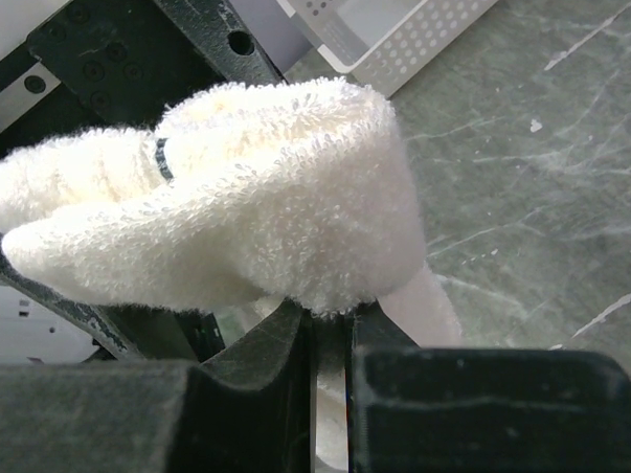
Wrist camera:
Looking through the camera, the point at (440, 62) is about 20.4 inches away.
distance from the point at (440, 62) to the point at (38, 215) is roughly 19.7 inches
Between the point at (626, 113) and the point at (38, 215), the one lying at greater depth is the point at (626, 113).
